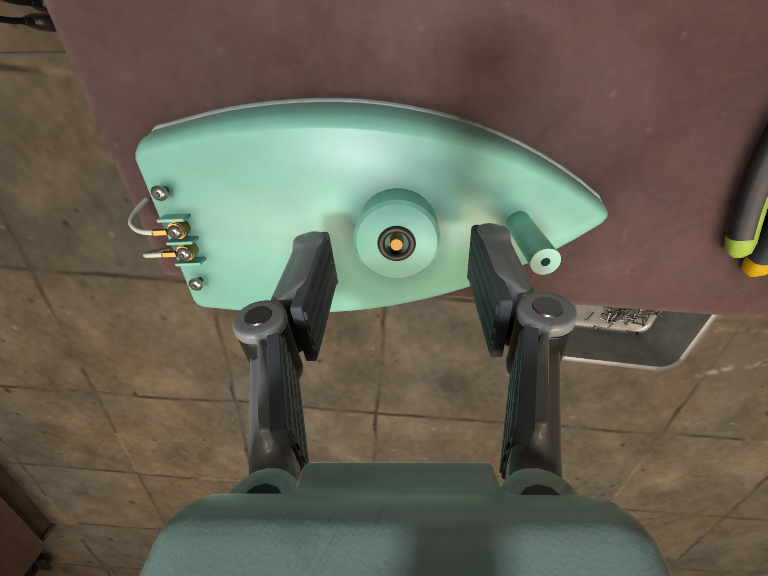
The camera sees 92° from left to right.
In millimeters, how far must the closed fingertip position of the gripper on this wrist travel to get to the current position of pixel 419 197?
43

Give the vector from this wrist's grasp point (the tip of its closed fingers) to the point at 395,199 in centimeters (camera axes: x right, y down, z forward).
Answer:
(-0.1, -3.1, 1.5)

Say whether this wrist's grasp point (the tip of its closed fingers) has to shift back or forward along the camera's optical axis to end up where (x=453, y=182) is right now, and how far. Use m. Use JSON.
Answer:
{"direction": "forward", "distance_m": 0.025}

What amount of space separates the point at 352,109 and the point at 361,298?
9.1 centimetres

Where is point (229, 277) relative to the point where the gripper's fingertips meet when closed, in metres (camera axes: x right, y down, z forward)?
(-0.087, 0.000, 0.057)

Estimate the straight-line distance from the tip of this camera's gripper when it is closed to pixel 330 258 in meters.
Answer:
0.028

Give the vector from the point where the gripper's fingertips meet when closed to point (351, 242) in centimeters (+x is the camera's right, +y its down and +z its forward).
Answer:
(-2.2, -1.7, 4.3)

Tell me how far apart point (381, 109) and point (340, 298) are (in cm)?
9.4

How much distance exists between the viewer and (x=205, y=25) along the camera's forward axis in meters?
0.153

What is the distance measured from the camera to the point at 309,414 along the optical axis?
41.36 inches

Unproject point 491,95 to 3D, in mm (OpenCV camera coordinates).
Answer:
(47, -85, 162)

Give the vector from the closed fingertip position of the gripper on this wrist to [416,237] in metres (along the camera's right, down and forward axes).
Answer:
(0.008, -0.016, 0.021)

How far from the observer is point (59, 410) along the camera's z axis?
3.573 ft

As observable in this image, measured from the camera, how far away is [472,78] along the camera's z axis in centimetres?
15.9

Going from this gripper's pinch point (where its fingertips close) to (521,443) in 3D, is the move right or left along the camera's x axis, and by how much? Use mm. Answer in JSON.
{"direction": "right", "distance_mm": 22}

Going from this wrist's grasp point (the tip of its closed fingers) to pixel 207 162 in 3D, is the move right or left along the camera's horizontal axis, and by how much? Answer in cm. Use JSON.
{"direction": "left", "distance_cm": 8.4}

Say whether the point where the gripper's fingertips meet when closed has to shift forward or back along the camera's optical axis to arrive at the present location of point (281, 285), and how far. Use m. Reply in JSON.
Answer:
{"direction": "back", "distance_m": 0.020}

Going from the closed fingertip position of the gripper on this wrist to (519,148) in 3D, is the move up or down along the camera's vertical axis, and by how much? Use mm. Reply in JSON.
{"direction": "up", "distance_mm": 57}

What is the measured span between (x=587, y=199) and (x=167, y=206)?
0.193 metres

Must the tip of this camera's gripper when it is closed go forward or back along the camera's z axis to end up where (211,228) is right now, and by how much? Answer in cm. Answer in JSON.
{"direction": "forward", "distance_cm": 4.2}
